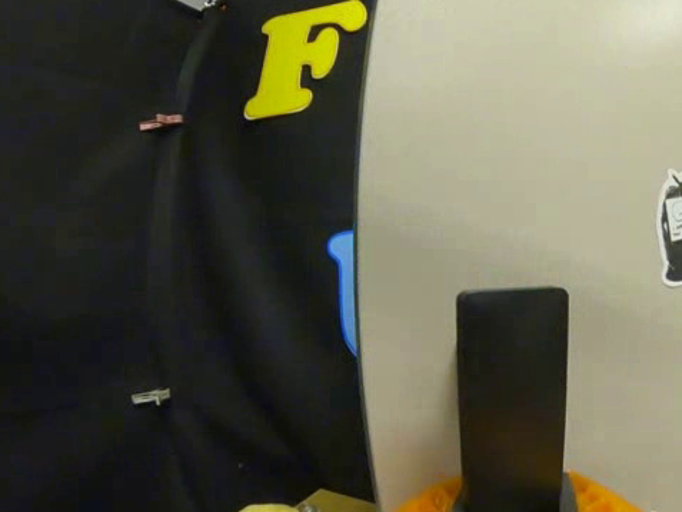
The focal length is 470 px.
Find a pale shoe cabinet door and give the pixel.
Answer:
(599, 219)

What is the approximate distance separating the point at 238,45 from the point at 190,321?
74.1 centimetres

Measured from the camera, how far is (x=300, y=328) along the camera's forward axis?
2.995 feet

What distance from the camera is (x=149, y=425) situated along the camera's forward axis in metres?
0.97

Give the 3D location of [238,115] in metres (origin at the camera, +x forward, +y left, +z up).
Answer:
(1.020, 0.258, 0.356)

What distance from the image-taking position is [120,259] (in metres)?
0.97

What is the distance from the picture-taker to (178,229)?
1039mm

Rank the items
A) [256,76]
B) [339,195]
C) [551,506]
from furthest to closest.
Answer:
[256,76]
[339,195]
[551,506]

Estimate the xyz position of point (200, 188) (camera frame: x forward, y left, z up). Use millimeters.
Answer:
(1037, 332, 172)

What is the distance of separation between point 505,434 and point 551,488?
0.081 feet

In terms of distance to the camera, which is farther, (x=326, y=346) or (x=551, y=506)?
(x=326, y=346)

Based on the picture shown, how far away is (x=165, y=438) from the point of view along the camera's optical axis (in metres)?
0.99

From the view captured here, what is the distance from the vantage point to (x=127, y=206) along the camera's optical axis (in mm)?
985

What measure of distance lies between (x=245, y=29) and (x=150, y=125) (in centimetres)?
34.7

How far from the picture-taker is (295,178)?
3.061 ft

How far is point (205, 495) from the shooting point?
99.6cm

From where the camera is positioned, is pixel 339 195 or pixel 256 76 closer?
pixel 339 195

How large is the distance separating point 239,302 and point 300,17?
2.391 feet
